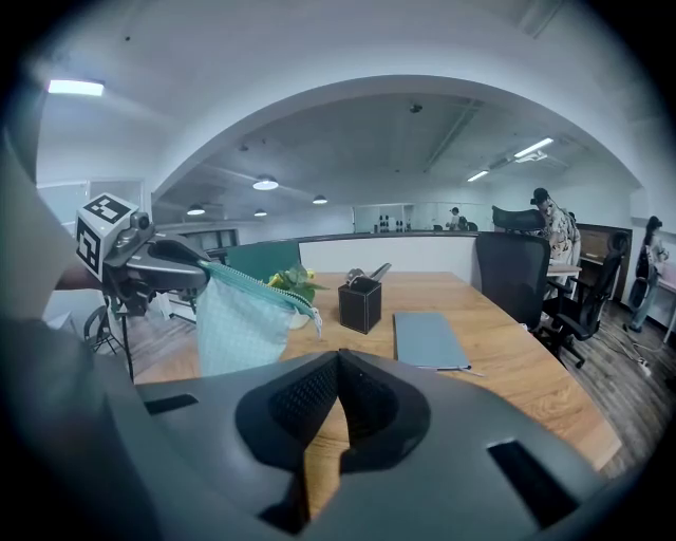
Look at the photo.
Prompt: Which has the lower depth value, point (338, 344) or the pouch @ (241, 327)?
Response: The pouch @ (241, 327).

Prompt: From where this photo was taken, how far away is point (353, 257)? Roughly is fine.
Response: 96 cm.

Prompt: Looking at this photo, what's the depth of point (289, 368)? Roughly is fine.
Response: 8 cm.

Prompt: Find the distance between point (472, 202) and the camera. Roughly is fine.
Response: 399 cm.

